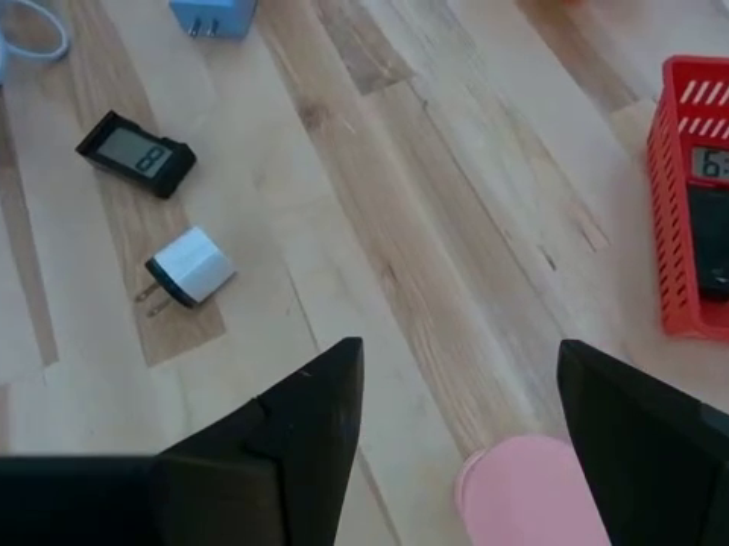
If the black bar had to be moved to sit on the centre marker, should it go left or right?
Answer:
Left
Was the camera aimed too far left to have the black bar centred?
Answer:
Yes
